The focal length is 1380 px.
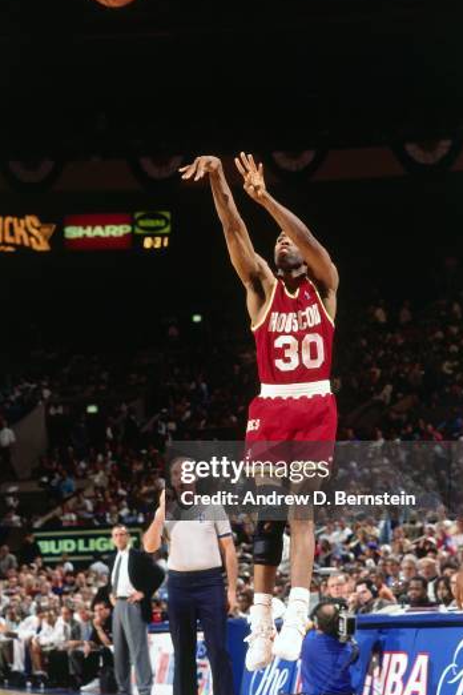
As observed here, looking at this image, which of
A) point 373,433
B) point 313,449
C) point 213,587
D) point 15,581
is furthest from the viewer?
point 373,433

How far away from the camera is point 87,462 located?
2534cm

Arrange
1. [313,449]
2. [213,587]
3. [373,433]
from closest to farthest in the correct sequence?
[313,449] < [213,587] < [373,433]

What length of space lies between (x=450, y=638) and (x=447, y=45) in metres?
14.0

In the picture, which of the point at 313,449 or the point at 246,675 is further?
the point at 246,675

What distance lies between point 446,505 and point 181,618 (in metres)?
2.95

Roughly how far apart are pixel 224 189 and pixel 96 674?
9395mm

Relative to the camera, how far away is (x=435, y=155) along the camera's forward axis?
23.6 meters

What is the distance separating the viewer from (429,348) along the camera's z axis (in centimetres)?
2470

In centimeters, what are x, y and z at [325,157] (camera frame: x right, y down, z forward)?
(164, -331, 2403)

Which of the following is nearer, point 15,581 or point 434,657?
point 434,657

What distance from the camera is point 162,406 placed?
2633 centimetres

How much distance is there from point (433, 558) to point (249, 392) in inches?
499

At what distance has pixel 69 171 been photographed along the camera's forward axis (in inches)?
1108

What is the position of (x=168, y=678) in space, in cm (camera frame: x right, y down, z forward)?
(-66, 344, 1432)

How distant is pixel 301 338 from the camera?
7.50 metres

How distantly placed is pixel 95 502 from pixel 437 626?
43.0 ft

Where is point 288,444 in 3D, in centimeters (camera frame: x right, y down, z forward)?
(30, 52, 742)

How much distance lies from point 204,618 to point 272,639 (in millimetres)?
3156

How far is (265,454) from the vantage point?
7424 mm

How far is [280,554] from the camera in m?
7.32

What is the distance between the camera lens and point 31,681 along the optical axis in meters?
16.5

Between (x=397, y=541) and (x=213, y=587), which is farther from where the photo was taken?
(x=397, y=541)
